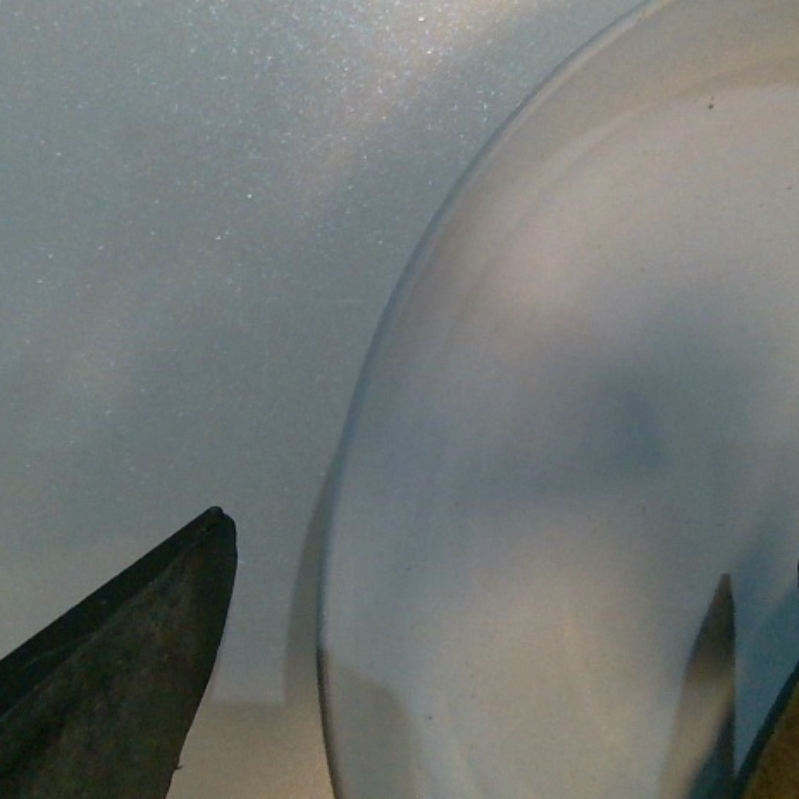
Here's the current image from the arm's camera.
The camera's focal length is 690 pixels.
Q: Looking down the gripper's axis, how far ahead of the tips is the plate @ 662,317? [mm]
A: To be level with the plate @ 662,317, the gripper must still advance 27 millimeters.
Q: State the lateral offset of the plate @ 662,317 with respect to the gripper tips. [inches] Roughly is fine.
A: The lateral offset of the plate @ 662,317 from the gripper fingertips is 1 inch to the right.
